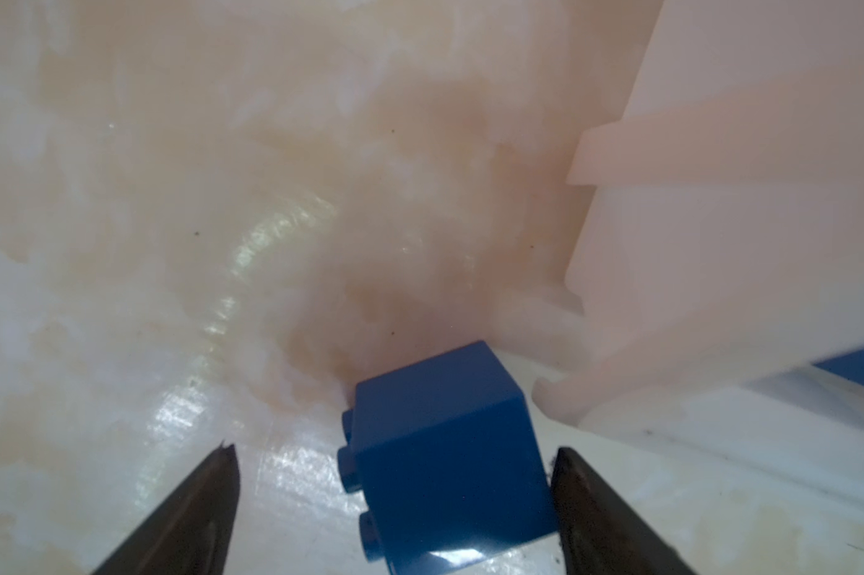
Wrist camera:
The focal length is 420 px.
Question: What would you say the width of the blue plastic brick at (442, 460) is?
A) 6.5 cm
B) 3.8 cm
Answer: B)

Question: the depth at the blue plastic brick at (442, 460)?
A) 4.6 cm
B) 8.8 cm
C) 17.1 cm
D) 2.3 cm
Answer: B)

